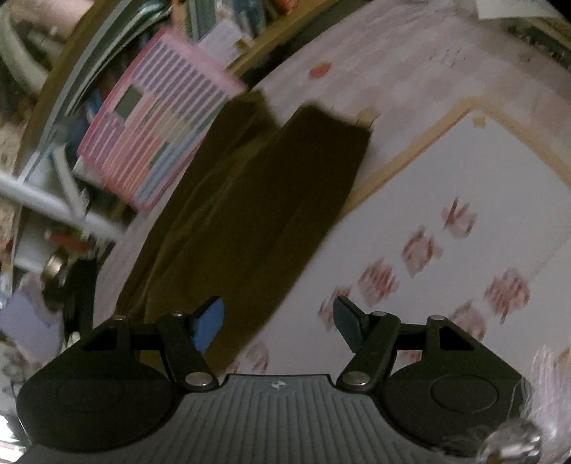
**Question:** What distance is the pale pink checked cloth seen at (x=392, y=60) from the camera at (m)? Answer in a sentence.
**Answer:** Looking through the camera, the pale pink checked cloth seen at (x=392, y=60) is about 0.238 meters away.

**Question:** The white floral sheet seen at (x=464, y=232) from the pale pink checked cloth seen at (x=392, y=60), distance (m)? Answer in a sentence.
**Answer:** The 3D distance between the white floral sheet seen at (x=464, y=232) and the pale pink checked cloth seen at (x=392, y=60) comes to 0.221 meters.

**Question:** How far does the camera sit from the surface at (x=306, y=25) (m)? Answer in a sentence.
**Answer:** Along the camera's viewing axis, the surface at (x=306, y=25) is 0.378 meters out.

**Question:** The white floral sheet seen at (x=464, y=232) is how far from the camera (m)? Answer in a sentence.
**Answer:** The white floral sheet seen at (x=464, y=232) appears at a camera distance of 0.149 meters.

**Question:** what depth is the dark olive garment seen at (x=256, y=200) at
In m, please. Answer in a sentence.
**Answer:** The dark olive garment seen at (x=256, y=200) appears at a camera distance of 0.244 meters.

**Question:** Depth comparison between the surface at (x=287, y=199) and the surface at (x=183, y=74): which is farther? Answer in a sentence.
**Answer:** In terms of distance to the camera, between the surface at (x=287, y=199) and the surface at (x=183, y=74) the larger belongs to the surface at (x=183, y=74).

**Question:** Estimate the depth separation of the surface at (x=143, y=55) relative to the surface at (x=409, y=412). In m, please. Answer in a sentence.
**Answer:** With the surface at (x=409, y=412) set to zero depth, the surface at (x=143, y=55) sits at 0.311 meters.

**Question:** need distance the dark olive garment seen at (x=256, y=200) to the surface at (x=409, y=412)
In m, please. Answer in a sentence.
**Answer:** The distance from the dark olive garment seen at (x=256, y=200) to the surface at (x=409, y=412) is 0.220 meters.

